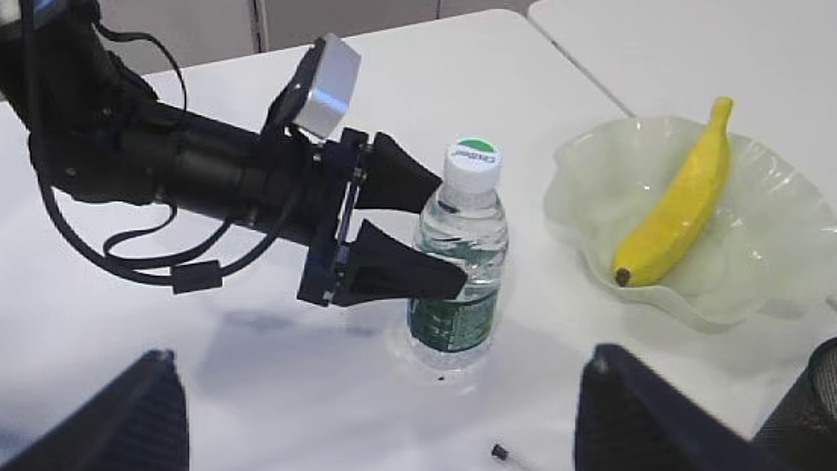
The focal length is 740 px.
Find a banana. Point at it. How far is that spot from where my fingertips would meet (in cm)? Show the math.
Where the fingertips would meet: pixel (378, 368), depth ≈ 12.1 cm
Banana: pixel (663, 237), depth ≈ 56.3 cm
Forward = object depth − fingertip depth = 56.3 − 12.1 = 44.2 cm
Right of the fingertips ≈ 21.1 cm
Down from the fingertips ≈ -0.7 cm
Total distance = √(forward² + right² + down²) = √(44.2² + 21.1² + (-0.7)²) = 49.0 cm
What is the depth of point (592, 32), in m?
0.866
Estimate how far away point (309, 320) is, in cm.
55.6
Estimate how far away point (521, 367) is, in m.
0.528
